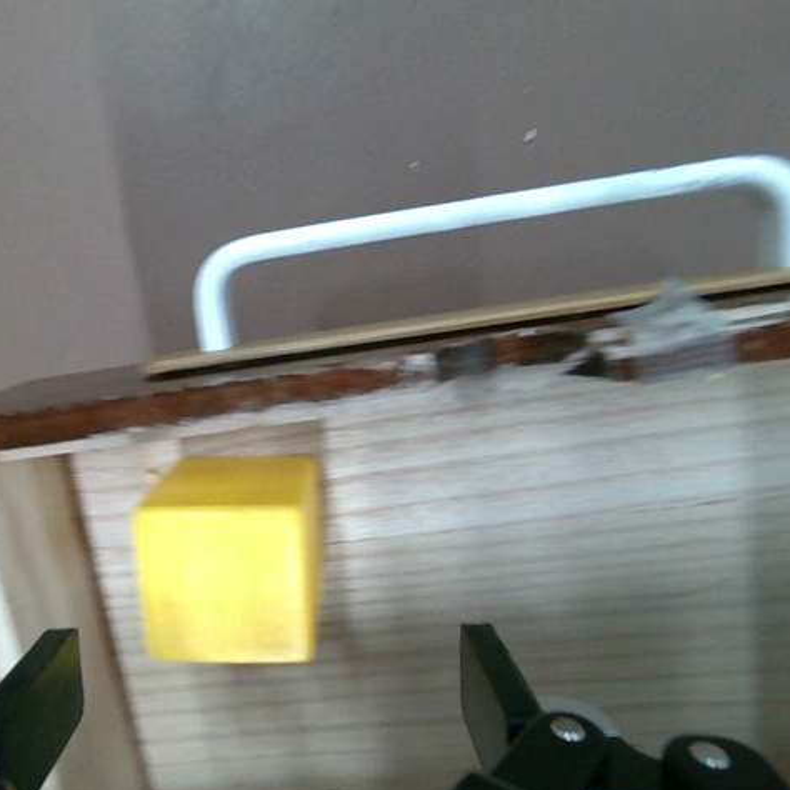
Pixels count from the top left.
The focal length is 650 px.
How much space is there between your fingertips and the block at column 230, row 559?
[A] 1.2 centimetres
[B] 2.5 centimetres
B
